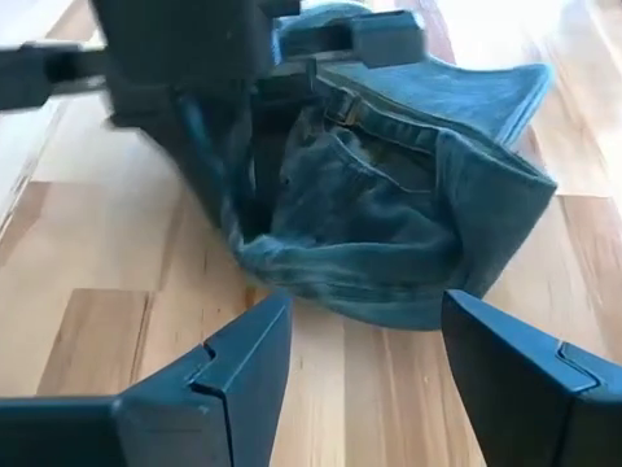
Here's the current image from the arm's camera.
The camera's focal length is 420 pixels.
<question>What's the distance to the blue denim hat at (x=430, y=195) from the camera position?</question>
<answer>roughly 229 millimetres</answer>
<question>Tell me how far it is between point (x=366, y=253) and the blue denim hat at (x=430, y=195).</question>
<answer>roughly 59 millimetres</answer>
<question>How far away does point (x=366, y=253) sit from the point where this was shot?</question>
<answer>roughly 198 millimetres</answer>
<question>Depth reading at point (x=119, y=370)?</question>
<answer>roughly 190 millimetres</answer>
